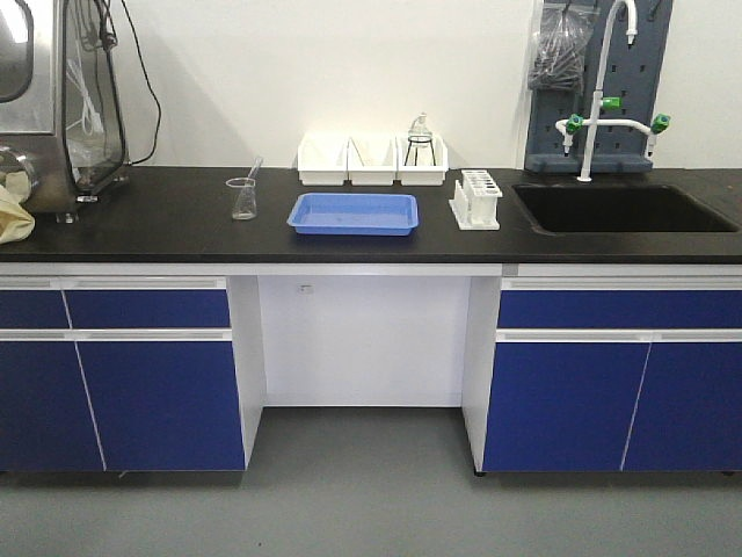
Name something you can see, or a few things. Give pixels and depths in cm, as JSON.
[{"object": "white gooseneck lab faucet", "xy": [662, 122], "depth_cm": 186.9}, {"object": "grey pegboard drying rack", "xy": [557, 140], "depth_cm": 188.8}, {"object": "cream rubber glove", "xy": [16, 223], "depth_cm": 137.8}, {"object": "glass alcohol lamp", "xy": [420, 136], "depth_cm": 188.8}, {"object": "clear plastic bag", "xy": [561, 31], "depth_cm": 177.2}, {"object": "stainless steel glove box", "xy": [63, 137], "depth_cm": 138.9}]
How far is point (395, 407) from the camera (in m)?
1.961
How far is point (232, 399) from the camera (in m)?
1.528
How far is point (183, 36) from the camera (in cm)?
183.9
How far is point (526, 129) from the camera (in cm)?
191.7
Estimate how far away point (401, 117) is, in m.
1.903
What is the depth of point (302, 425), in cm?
194.6
